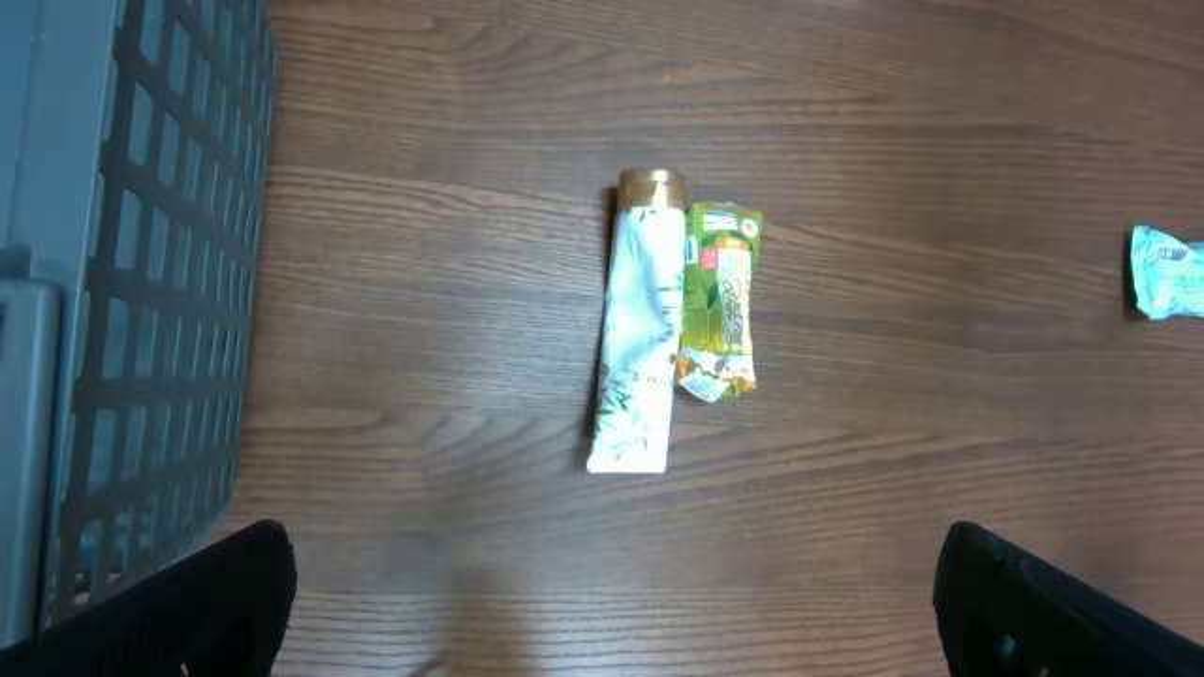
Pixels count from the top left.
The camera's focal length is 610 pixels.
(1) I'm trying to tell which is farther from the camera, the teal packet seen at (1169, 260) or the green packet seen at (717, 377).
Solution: the teal packet
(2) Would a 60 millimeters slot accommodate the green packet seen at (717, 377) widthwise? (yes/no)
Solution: yes
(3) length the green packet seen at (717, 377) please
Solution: 5.5 inches
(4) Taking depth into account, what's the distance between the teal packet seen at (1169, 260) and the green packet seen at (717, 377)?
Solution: 18.1 inches
